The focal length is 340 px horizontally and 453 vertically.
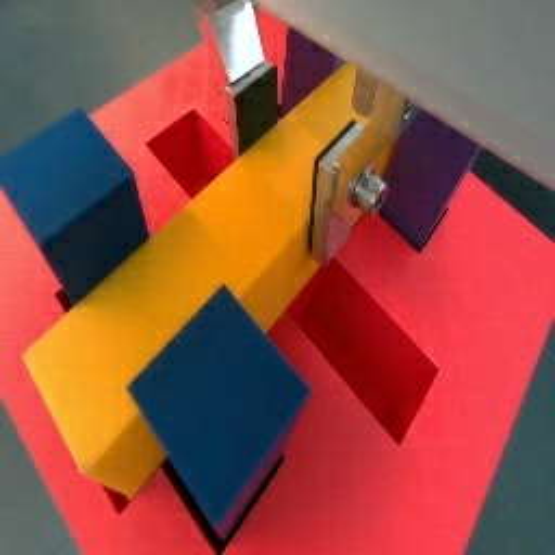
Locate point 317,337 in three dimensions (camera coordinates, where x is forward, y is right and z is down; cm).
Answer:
(19.7, 2.7, 2.6)

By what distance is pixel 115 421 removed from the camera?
92 mm

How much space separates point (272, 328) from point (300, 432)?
34mm

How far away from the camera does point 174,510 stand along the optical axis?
4.54 inches

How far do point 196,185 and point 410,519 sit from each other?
183mm

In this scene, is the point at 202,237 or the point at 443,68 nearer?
the point at 443,68

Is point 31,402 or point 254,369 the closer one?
point 254,369

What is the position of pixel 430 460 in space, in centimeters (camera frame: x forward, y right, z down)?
(13.2, 6.3, 5.4)

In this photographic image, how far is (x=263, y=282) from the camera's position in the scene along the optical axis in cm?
11.8

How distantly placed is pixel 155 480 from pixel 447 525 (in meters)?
0.107

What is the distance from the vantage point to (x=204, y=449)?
7.5 centimetres

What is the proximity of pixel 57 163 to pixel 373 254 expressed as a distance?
0.442ft

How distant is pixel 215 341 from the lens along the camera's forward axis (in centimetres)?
8.4

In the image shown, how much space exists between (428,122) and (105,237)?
12.8cm

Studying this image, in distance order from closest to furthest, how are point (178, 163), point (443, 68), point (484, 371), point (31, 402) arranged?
point (443, 68) < point (31, 402) < point (484, 371) < point (178, 163)

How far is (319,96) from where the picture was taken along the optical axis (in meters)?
0.155

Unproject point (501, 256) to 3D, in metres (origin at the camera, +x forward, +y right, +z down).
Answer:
(0.176, 0.121, -0.008)

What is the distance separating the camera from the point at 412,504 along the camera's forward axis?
0.412ft

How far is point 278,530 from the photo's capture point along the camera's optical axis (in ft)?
0.385

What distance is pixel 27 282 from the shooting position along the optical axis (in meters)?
0.141

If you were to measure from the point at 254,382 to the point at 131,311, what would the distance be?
4.9cm

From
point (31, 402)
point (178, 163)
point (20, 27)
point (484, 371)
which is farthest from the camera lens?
point (20, 27)
